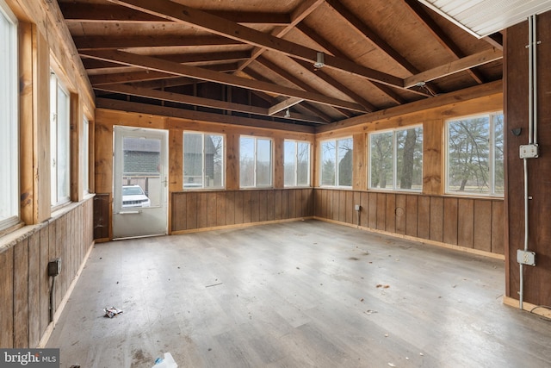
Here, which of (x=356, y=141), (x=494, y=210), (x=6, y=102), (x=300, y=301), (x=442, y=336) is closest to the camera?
(x=6, y=102)

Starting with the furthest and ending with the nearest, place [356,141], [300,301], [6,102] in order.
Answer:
1. [356,141]
2. [300,301]
3. [6,102]

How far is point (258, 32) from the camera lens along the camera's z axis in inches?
123

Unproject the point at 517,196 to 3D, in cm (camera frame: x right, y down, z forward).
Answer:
(228, 12, 244)

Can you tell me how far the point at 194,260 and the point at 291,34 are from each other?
370cm

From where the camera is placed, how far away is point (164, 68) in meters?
3.59

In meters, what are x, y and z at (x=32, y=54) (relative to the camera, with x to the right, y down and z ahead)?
(-1.64, -0.87, 1.74)

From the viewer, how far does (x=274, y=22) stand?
330 cm

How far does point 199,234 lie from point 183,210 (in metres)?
0.61

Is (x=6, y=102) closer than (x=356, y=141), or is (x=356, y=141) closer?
(x=6, y=102)

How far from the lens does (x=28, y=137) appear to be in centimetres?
170

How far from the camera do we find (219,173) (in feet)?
19.5

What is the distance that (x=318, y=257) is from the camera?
3953mm

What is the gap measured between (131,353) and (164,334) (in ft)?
0.85

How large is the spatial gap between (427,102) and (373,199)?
7.13 feet

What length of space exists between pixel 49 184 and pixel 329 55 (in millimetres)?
3484

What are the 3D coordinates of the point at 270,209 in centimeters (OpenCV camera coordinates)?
(-12, 66, 664)

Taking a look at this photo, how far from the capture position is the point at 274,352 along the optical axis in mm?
1818

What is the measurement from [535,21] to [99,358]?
4.39 metres

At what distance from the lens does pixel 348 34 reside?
3734 millimetres

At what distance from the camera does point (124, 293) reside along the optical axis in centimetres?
271

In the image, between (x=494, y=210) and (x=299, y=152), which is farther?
(x=299, y=152)

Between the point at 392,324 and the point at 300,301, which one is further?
the point at 300,301
